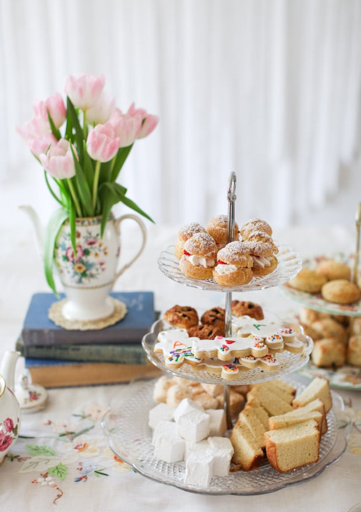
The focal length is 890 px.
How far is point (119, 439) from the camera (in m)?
1.194
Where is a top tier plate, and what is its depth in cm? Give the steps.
Location: (255, 284)
Edge pixels: (163, 272), (300, 270)
Apparent span = sqrt((300 - 163)**2 + (272 - 270)**2) = 137 px
Real span ~ 17.7 cm
Depth = focal length * real span / apparent span = 890 * 17.7 / 137 = 115.0 cm
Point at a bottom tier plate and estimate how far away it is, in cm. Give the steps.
Location: (237, 482)
Edge pixels: (108, 435), (336, 459)
Apparent span = sqrt((336 - 108)**2 + (459 - 435)**2) = 229 px
Real span ~ 30.2 cm
Depth = focal length * real span / apparent span = 890 * 30.2 / 229 = 117.4 cm
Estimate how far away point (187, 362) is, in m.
1.154
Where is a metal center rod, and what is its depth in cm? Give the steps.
Location: (229, 294)
Edge pixels: (227, 427), (232, 172)
Apparent span = sqrt((232 - 227)**2 + (427 - 172)**2) = 255 px
Real span ~ 33.1 cm
Depth = focal length * real span / apparent span = 890 * 33.1 / 255 = 115.5 cm
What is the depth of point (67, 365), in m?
1.335
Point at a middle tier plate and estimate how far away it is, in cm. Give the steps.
Location: (217, 378)
Edge pixels: (148, 358), (303, 365)
Apparent span = sqrt((303 - 148)**2 + (365 - 358)**2) = 155 px
Real span ~ 20.2 cm
Depth = focal length * real span / apparent span = 890 * 20.2 / 155 = 116.0 cm
